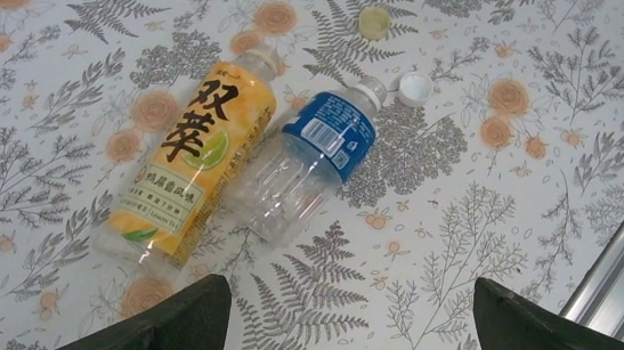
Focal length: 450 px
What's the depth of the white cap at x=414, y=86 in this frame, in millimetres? The depth is 415 millimetres.
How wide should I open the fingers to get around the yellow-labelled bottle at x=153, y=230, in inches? Just about 2.1 inches.
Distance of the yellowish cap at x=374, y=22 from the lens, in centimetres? About 43.9 centimetres from the camera.
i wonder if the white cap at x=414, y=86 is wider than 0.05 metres No.
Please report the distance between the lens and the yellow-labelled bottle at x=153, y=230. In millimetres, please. Roughly 307 millimetres.
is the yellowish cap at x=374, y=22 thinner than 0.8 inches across No.
